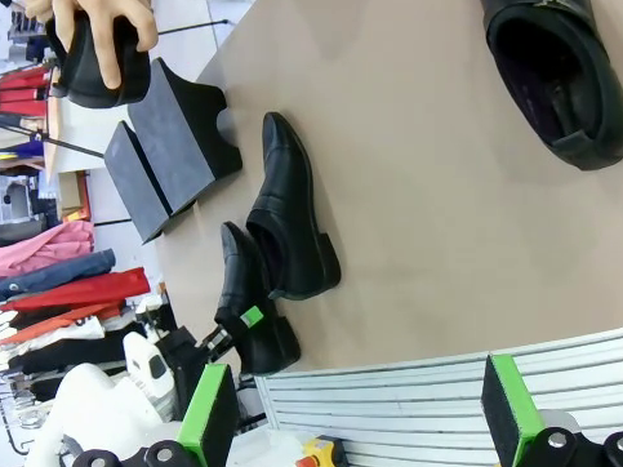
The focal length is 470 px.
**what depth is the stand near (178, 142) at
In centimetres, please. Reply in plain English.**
That's 80.7 centimetres.

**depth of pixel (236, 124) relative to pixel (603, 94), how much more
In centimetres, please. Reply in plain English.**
About 52.9 centimetres further away.

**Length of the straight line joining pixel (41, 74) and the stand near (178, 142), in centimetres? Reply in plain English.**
My estimate is 390.4 centimetres.

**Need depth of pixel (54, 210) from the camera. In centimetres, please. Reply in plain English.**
It's 653.8 centimetres away.

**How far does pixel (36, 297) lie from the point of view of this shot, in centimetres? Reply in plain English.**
193.8 centimetres or so.

